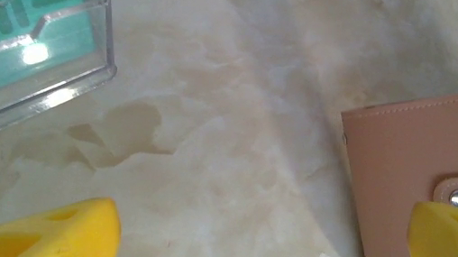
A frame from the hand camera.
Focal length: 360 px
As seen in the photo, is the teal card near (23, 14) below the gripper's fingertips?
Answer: No.
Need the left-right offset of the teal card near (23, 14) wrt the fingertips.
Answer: 8 cm to the left.
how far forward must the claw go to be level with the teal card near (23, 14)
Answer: 5 cm.
